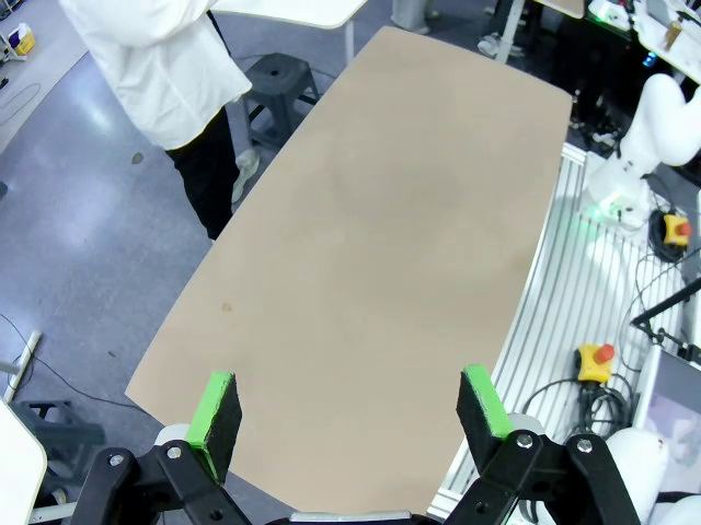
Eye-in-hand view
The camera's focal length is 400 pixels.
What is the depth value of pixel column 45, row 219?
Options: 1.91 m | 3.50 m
1.91 m
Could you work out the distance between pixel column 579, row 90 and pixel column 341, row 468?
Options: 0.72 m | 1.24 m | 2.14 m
2.14 m
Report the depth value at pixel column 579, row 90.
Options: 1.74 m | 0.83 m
1.74 m
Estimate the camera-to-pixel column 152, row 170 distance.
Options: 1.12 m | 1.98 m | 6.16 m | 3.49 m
1.98 m
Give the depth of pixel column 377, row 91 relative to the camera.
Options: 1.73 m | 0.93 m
0.93 m
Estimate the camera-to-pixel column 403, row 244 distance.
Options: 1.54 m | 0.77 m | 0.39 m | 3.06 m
0.77 m
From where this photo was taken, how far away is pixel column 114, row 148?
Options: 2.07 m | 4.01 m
2.07 m
